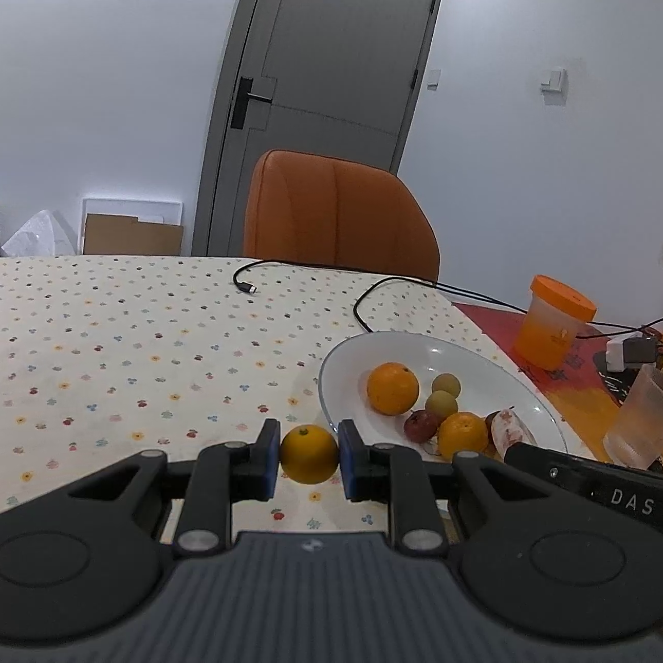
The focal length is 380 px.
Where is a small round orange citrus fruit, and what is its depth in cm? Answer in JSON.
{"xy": [309, 454], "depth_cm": 12.6}
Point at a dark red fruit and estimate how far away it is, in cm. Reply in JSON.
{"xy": [419, 425], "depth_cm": 26.2}
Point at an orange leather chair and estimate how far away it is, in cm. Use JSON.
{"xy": [336, 211], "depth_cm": 70.5}
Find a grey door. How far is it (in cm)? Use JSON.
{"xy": [326, 72], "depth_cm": 134.2}
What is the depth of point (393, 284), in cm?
54.3
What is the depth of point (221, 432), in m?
0.246
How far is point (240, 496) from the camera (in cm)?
9.8
